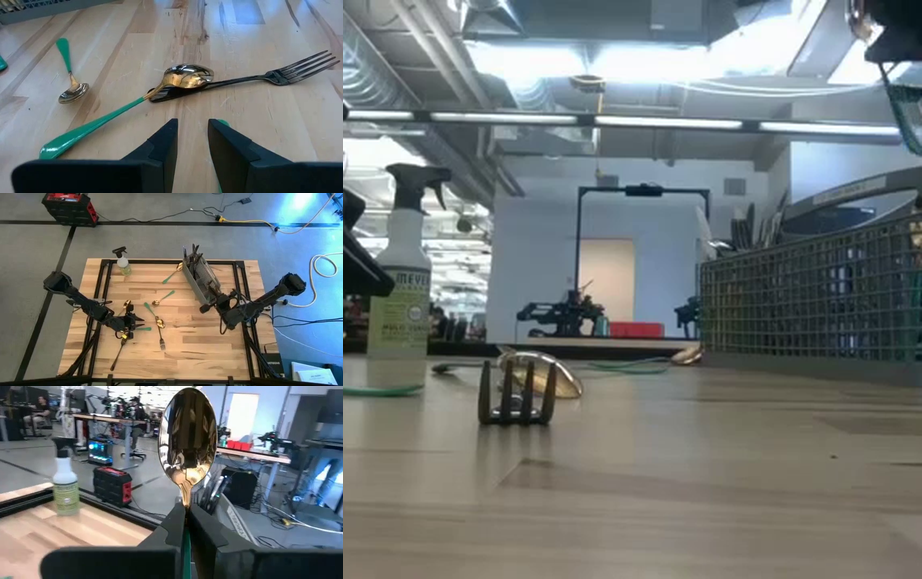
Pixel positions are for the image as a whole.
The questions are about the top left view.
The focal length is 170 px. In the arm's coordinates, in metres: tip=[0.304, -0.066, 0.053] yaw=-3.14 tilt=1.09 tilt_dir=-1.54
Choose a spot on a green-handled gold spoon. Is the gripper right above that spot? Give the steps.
Green-handled gold spoon: pixel (160, 88)
Spot straight below the gripper: (188, 162)
Offset right in the picture ~ -0.026 m
Offset up in the picture ~ 0.076 m
Picture right, in the arm's axes = (cos(yaw), sin(yaw)) = (cos(-3.14), sin(-3.14)) = (-1.000, -0.002)
Picture up, in the arm's axes = (-sin(yaw), cos(yaw)) = (0.002, -1.000)
Move = offset right * picture right + offset up * picture up = -0.026 * (-1.000, -0.002) + 0.076 * (0.002, -1.000) = (0.026, -0.076) m
Goal = tip + move = (0.304, -0.066) + (0.026, -0.076) = (0.330, -0.142) m
Distance to move = sqrt(0.026**2 + (-0.076)**2) = 0.080 m
Lined up (within 0.02 m)? 0.080 >= 0.02, so no
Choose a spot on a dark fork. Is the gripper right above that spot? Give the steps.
Dark fork: pixel (290, 72)
Spot straight below the gripper: (188, 162)
Offset right in the picture ~ 0.123 m
Offset up in the picture ~ 0.097 m
Picture right, in the arm's axes = (cos(yaw), sin(yaw)) = (cos(-3.14), sin(-3.14)) = (-1.000, -0.002)
Picture up, in the arm's axes = (-sin(yaw), cos(yaw)) = (0.002, -1.000)
Move = offset right * picture right + offset up * picture up = 0.123 * (-1.000, -0.002) + 0.097 * (0.002, -1.000) = (-0.123, -0.097) m
Goal = tip + move = (0.304, -0.066) + (-0.123, -0.097) = (0.181, -0.163) m
Distance to move = sqrt((-0.123)**2 + (-0.097)**2) = 0.157 m
Lined up (within 0.02 m)? 0.157 >= 0.02, so no
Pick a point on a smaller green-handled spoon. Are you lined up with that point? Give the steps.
Smaller green-handled spoon: pixel (70, 80)
Spot straight below the gripper: (188, 162)
Offset right in the picture ~ -0.147 m
Offset up in the picture ~ 0.109 m
Picture right, in the arm's axes = (cos(yaw), sin(yaw)) = (cos(-3.14), sin(-3.14)) = (-1.000, -0.002)
Picture up, in the arm's axes = (-sin(yaw), cos(yaw)) = (0.002, -1.000)
Move = offset right * picture right + offset up * picture up = -0.147 * (-1.000, -0.002) + 0.109 * (0.002, -1.000) = (0.147, -0.109) m
Goal = tip + move = (0.304, -0.066) + (0.147, -0.109) = (0.451, -0.175) m
Distance to move = sqrt(0.147**2 + (-0.109)**2) = 0.183 m
Lined up (within 0.02 m)? 0.183 >= 0.02, so no
